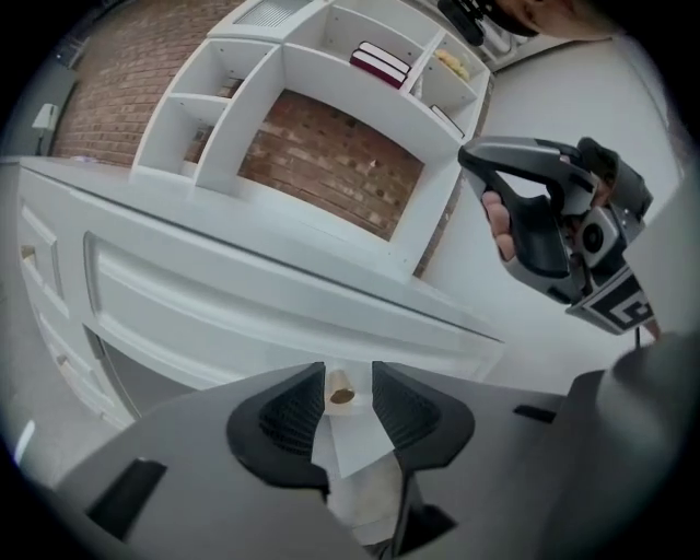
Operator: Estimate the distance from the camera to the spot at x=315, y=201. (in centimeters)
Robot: 66.2 cm.
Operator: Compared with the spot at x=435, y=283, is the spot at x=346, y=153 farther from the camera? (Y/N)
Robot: N.
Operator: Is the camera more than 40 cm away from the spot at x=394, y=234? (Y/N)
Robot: Y.
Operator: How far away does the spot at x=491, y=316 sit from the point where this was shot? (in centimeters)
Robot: 53.5 cm.
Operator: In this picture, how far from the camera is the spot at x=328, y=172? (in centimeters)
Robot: 63.1 cm.
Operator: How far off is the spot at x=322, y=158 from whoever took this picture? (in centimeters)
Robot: 60.2 cm.
